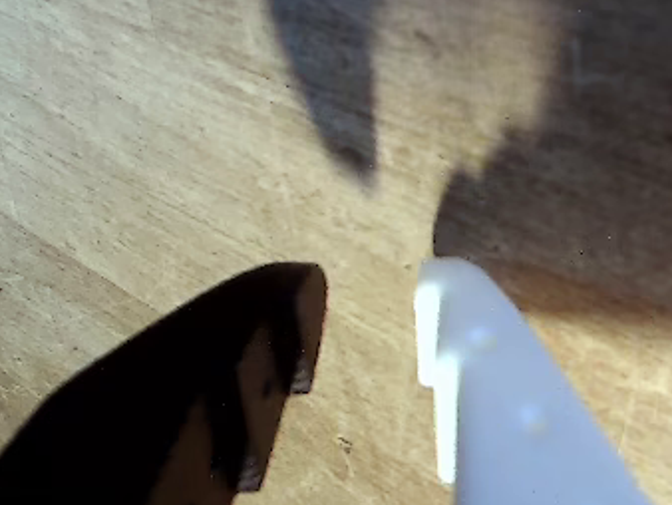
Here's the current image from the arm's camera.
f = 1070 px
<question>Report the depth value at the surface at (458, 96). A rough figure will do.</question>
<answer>It's roughly 11 centimetres from the lens.</answer>
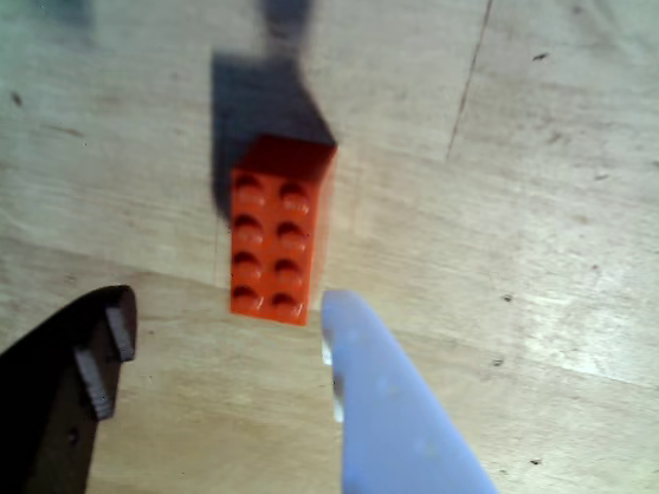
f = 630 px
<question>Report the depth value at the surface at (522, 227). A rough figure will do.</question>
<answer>It's roughly 7 centimetres from the lens.</answer>
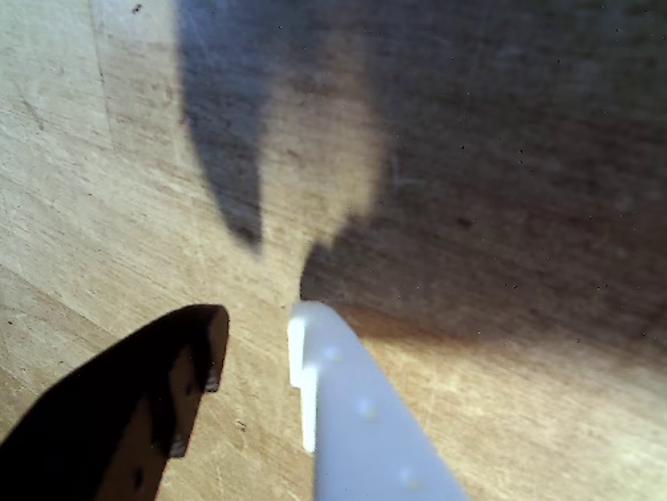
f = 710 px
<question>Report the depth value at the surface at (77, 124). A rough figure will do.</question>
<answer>It's roughly 14 centimetres from the lens.</answer>
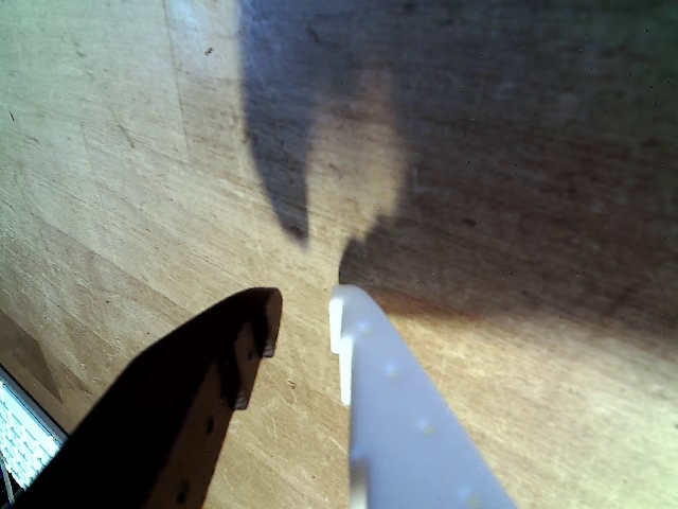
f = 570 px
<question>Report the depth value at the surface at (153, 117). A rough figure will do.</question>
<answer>It's roughly 14 centimetres from the lens.</answer>
